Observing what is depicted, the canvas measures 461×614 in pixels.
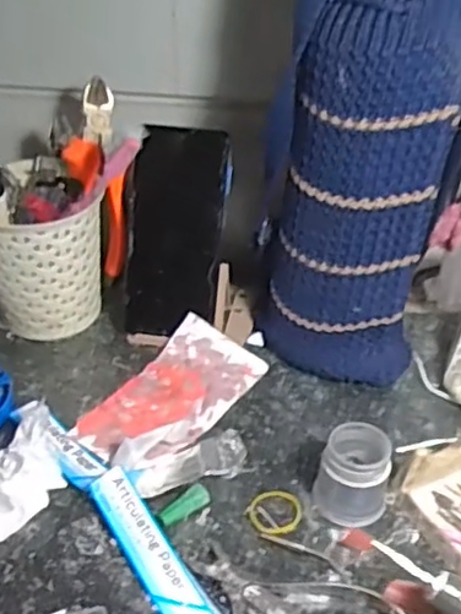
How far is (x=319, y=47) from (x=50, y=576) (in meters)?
0.335

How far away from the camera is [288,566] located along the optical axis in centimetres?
41.4

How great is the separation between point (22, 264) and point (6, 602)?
23.7 cm

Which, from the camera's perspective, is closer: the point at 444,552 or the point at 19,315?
the point at 444,552

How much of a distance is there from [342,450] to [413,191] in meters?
0.161

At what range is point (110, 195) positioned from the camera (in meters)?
0.560

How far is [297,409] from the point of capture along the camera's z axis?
520 millimetres

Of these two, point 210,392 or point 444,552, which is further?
point 210,392

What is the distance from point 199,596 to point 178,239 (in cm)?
26.3

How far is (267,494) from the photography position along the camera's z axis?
455mm

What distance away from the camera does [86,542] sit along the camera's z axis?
42.1 centimetres

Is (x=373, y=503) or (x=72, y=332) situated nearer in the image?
(x=373, y=503)

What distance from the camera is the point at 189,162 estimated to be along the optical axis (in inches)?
21.15

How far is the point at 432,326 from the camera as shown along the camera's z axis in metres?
0.601

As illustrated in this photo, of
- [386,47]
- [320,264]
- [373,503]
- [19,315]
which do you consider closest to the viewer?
[386,47]

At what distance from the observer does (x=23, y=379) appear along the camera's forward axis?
530 mm

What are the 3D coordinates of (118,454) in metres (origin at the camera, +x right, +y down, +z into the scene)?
(-0.073, 0.095, 0.459)

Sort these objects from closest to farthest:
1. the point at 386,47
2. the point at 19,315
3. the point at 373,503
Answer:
the point at 386,47
the point at 373,503
the point at 19,315

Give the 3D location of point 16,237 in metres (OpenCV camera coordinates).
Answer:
(-0.149, -0.048, 0.500)

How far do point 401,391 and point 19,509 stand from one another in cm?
28.4

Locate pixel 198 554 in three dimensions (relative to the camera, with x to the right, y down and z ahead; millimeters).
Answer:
(-19, 146, 417)

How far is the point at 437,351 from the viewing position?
1.910ft

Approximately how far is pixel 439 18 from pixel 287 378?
0.261 metres
